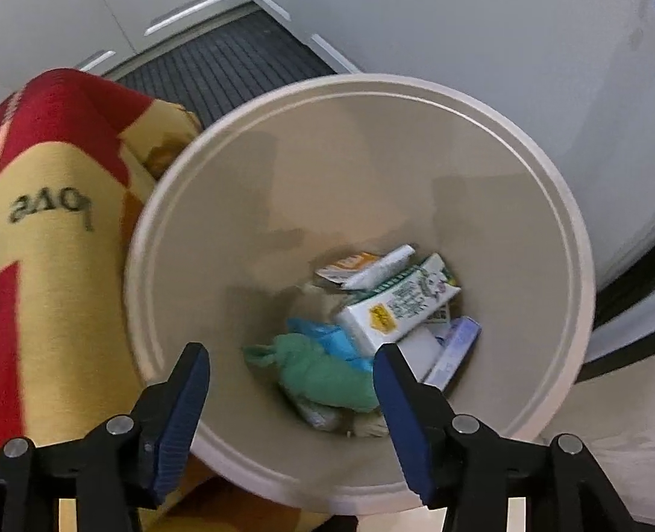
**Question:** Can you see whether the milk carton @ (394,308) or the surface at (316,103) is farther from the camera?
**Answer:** the milk carton @ (394,308)

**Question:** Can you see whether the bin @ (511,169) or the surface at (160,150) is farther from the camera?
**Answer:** the surface at (160,150)

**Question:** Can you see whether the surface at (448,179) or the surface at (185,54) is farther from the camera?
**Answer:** the surface at (185,54)

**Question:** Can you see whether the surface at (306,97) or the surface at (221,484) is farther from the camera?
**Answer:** the surface at (306,97)

